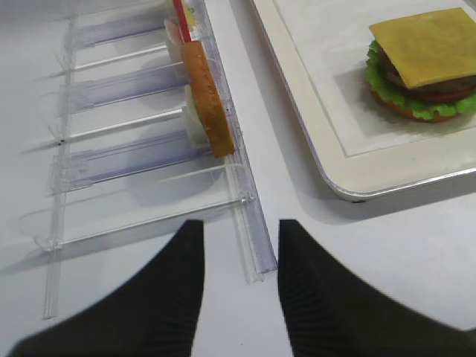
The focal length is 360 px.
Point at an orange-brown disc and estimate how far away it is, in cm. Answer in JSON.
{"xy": [209, 104], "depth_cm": 26.5}
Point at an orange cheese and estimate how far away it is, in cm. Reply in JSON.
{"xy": [428, 46], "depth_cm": 31.9}
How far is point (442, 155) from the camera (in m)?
0.31
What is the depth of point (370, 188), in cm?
30.4
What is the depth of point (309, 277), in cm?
8.1
